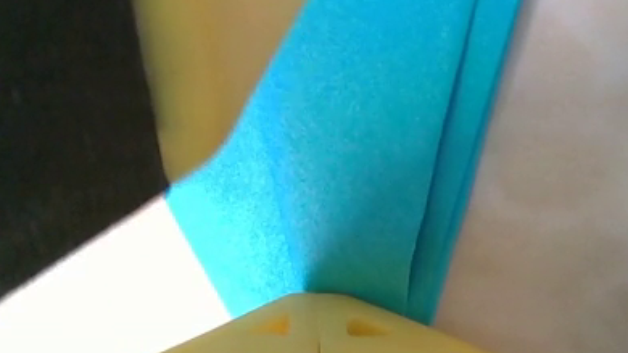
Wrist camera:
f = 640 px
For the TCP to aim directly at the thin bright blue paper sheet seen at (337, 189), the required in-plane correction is 0.1 in right and 1.0 in up.
